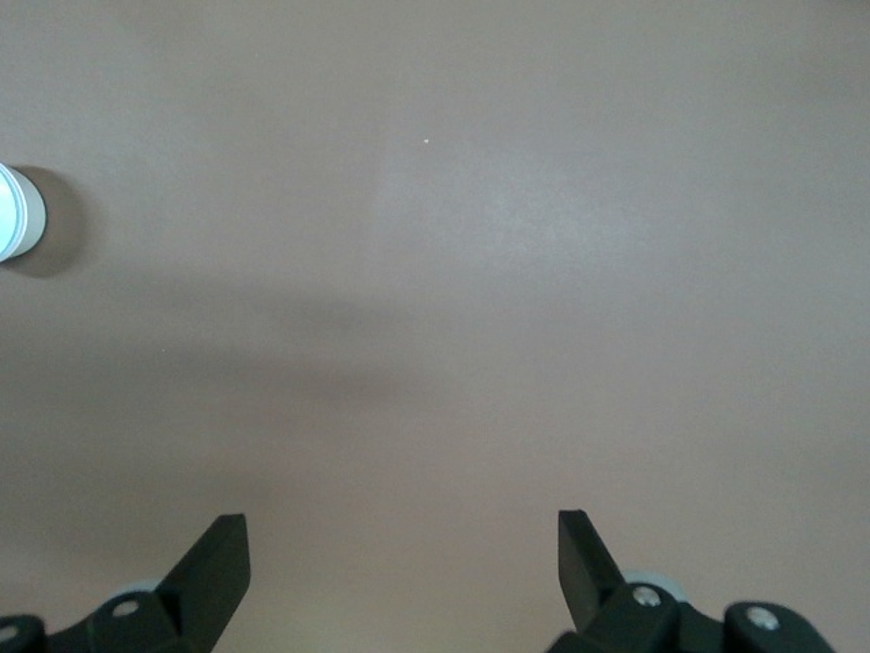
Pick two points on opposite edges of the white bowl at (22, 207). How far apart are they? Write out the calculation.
Physical size: about 8.2 cm
Opposite edges: (23, 174), (23, 253)
Apparent size = 253 - 174 = 79 px
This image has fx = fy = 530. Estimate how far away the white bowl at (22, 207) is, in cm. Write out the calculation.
Distance from the camera = focal length * physical size / apparent size = 530 * 8.2 / 79 = 55.0 cm
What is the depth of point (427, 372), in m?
0.607
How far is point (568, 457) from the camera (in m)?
0.623
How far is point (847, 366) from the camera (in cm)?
61.0
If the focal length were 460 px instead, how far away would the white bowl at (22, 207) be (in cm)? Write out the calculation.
Distance from the camera = focal length * physical size / apparent size = 460 * 8.2 / 79 = 47.7 cm
